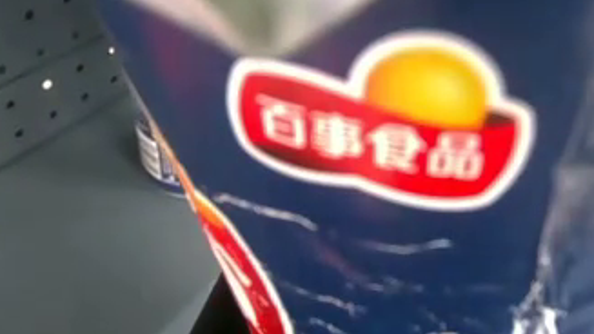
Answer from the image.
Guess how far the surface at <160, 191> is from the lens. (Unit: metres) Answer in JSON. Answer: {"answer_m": 0.388}
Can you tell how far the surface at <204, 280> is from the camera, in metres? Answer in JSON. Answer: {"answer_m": 0.346}
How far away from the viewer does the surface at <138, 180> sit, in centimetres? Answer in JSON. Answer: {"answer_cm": 39.3}
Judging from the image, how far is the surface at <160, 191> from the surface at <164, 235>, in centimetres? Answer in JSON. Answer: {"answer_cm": 3.4}
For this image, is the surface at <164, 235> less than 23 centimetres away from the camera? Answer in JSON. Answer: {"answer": false}
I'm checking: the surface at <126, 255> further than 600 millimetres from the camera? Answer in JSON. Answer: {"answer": false}
